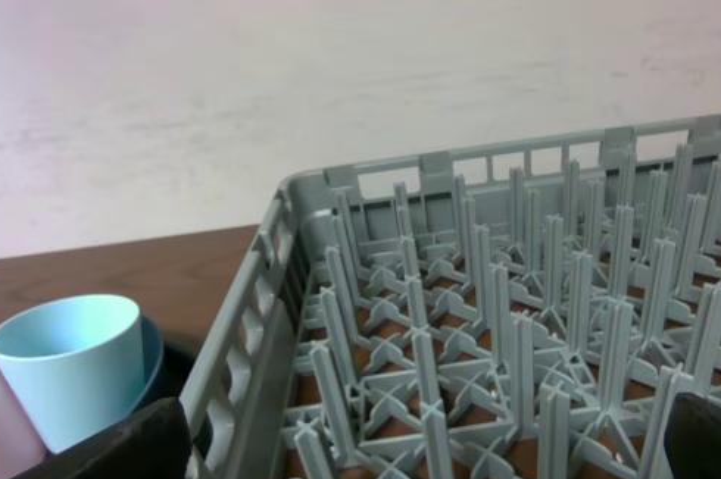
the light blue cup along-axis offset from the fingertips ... 5.6 inches
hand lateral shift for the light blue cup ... 7.3 inches left
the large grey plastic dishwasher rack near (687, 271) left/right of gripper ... right
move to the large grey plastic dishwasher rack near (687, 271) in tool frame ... 8.3 inches right / 3.7 inches down / 10.9 inches forward
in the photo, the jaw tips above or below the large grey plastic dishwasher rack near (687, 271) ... below
